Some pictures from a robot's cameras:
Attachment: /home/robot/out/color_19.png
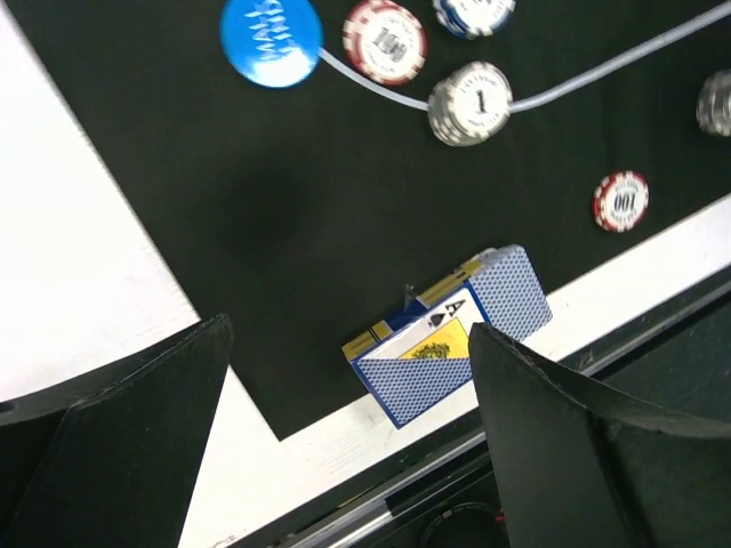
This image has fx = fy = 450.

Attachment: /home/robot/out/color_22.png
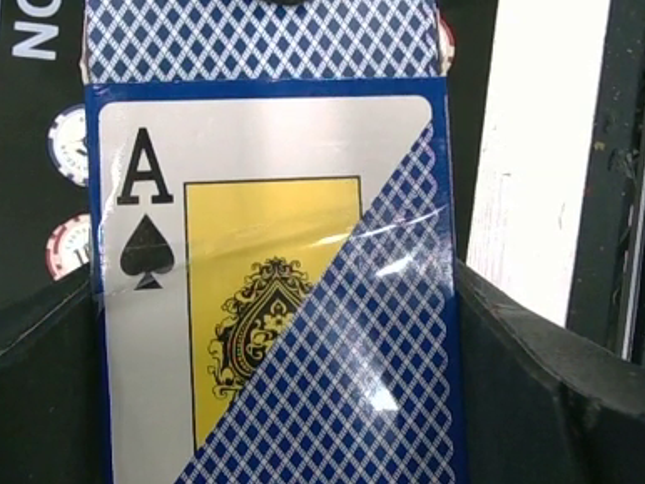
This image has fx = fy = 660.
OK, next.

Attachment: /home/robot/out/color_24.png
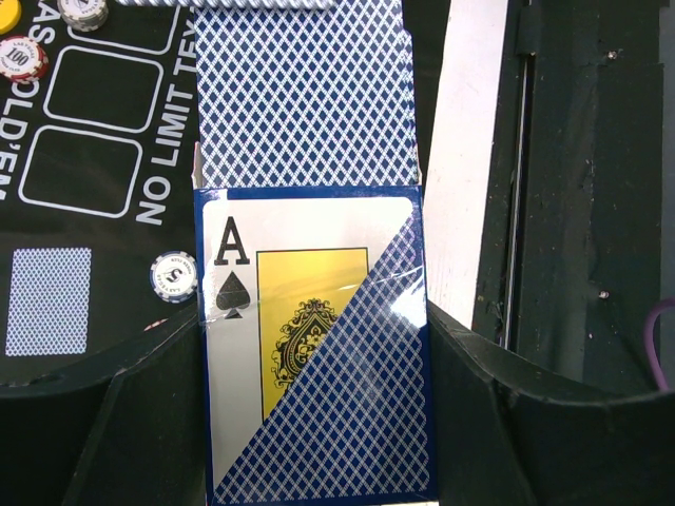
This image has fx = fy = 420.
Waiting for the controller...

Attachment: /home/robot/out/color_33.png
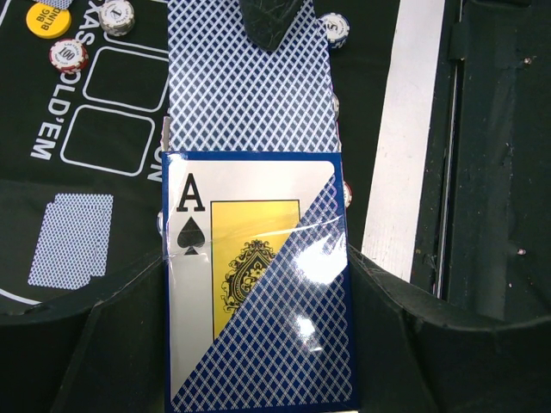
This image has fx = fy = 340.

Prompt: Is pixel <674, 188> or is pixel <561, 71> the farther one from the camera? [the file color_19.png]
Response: Pixel <674, 188>.

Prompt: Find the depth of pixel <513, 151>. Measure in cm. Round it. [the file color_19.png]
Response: 29 cm.

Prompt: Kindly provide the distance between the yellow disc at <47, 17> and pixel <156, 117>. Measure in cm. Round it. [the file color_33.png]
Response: 19 cm.

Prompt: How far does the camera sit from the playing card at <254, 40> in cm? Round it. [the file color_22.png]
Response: 12 cm.

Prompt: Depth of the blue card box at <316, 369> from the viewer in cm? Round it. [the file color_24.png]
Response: 11 cm.

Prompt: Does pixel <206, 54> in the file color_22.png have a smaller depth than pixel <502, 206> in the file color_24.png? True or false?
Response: True.

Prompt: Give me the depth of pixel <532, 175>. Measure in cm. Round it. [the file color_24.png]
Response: 39 cm.

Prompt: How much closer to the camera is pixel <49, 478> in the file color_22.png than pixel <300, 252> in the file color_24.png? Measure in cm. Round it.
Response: 2 cm.

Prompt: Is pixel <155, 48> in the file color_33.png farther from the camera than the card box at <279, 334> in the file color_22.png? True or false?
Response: True.

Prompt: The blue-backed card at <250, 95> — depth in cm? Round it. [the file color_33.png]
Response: 13 cm.

